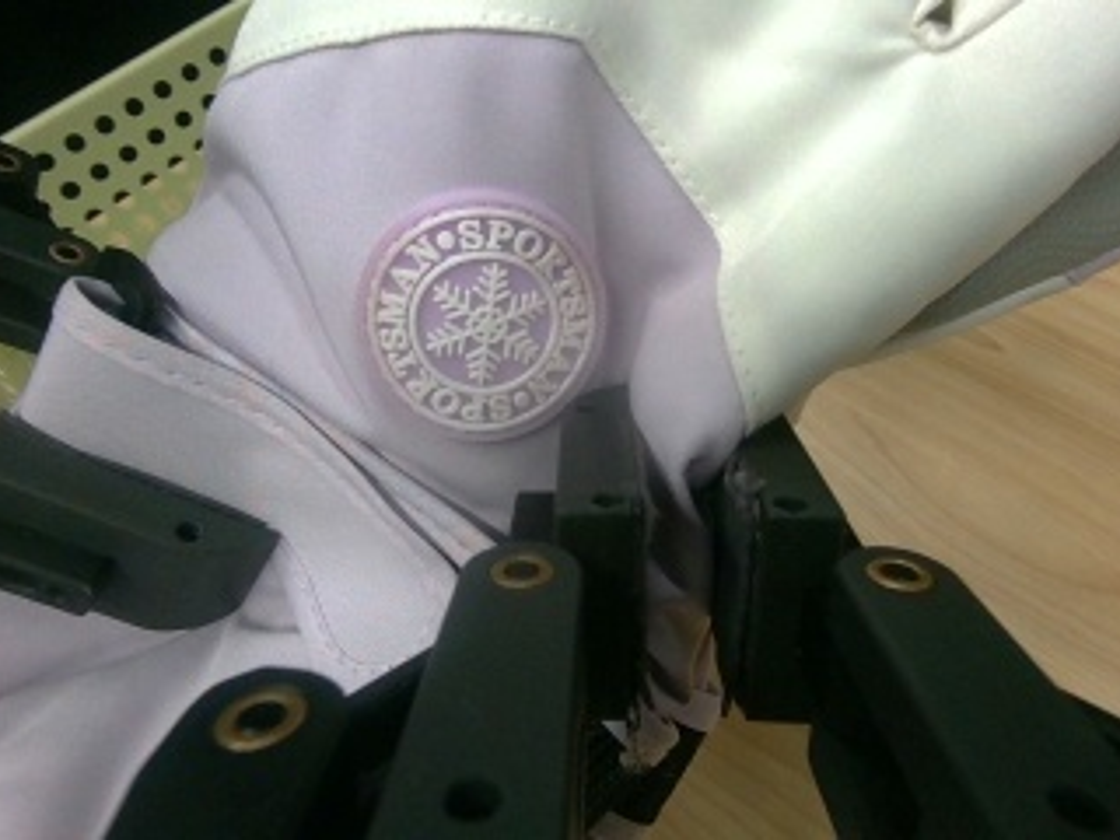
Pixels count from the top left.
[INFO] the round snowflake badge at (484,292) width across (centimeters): 2.6
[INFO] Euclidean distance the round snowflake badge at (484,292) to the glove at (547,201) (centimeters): 1.2
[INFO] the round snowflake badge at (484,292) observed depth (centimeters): 8.5
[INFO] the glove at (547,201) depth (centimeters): 8.5
